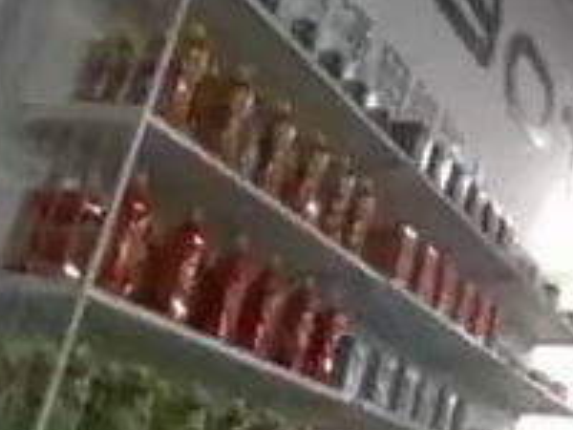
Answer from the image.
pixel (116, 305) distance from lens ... 167 centimeters
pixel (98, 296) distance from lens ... 164 centimeters
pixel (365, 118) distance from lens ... 225 centimeters
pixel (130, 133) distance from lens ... 172 centimeters
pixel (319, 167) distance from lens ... 217 centimeters
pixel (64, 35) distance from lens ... 193 centimeters
